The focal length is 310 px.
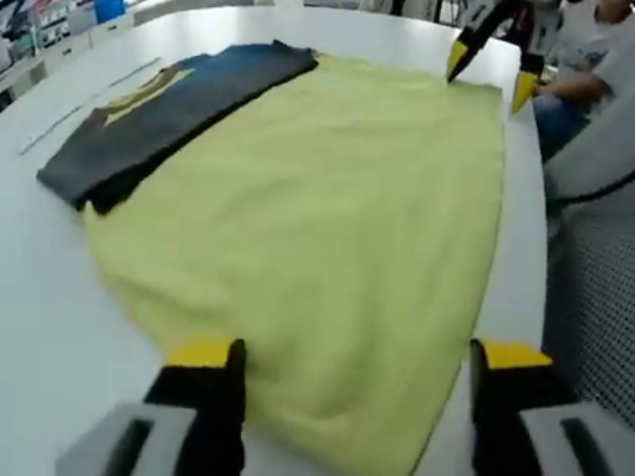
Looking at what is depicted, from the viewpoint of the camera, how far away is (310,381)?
0.12m

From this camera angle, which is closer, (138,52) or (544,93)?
(138,52)

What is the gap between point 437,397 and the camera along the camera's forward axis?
111 mm

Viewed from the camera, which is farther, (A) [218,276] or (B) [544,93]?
(B) [544,93]

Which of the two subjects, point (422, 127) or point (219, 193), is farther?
point (422, 127)

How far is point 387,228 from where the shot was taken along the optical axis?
6.71 inches

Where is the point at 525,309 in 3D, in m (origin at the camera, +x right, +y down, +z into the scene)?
(0.105, 0.039, 0.132)

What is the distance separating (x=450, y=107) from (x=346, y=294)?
0.22 m

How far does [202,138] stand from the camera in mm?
240

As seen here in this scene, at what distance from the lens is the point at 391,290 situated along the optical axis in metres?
0.15

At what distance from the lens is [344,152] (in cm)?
21.7

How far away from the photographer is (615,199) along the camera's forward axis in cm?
12.4

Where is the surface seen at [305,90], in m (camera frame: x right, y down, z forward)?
(-0.015, -0.147, 0.288)

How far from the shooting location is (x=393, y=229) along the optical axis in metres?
0.17

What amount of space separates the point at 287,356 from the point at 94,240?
15.7cm

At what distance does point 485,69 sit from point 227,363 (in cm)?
46.4

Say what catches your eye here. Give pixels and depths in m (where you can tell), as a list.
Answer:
- folded dark garment (160,103): 0.285 m
- thin white strip (81,103)
- large yellow cloth (313,207): 0.184 m

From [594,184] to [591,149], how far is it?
0.04 metres
